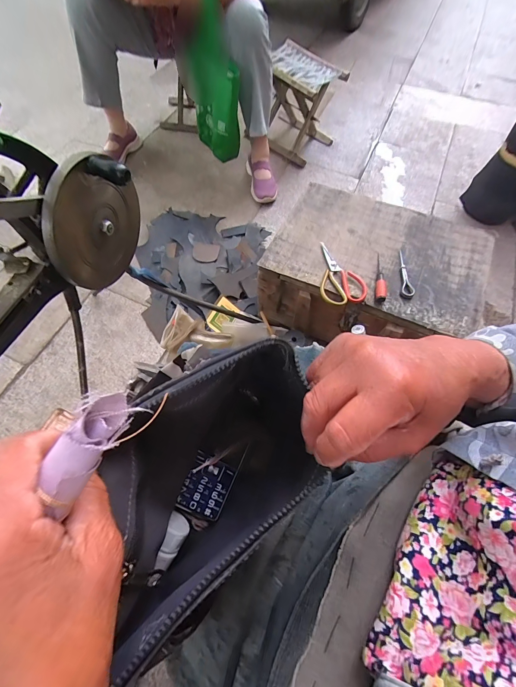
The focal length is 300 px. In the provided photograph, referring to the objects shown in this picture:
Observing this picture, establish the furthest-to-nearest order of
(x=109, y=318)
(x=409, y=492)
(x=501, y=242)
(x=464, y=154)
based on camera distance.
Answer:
(x=464, y=154) → (x=501, y=242) → (x=109, y=318) → (x=409, y=492)

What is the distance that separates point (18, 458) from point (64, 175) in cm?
34.0

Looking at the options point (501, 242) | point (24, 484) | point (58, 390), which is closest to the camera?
point (24, 484)

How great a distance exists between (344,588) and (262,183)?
44.93 inches

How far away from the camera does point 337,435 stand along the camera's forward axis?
0.546 feet

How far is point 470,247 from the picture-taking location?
0.728 m

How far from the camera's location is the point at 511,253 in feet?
3.177

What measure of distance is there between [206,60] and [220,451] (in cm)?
111.9

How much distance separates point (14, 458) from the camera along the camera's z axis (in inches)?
4.91

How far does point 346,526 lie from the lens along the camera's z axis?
0.259 meters

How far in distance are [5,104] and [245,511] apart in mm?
1967

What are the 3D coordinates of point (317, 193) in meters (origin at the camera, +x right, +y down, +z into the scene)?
(0.165, -0.416, 0.841)

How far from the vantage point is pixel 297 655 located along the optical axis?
236 mm

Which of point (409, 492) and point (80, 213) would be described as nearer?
point (409, 492)

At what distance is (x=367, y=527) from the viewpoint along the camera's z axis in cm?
25.7

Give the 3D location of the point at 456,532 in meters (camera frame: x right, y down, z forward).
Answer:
(0.138, 0.132, 0.212)

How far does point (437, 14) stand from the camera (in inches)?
43.18

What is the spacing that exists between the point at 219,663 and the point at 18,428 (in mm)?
744

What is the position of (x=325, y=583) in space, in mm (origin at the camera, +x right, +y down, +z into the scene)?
(55, 195, 247)

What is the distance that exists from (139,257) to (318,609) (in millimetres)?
965

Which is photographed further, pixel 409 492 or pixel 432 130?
pixel 432 130

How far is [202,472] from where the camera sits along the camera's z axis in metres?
0.305
